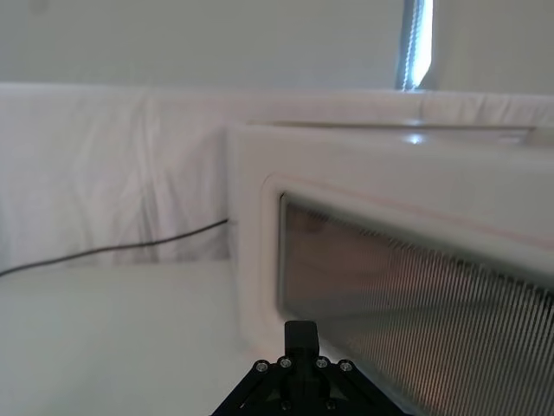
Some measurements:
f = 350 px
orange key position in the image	No orange key visible.
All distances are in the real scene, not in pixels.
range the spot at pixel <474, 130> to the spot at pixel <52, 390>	20.3 inches.
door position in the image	<415, 295>
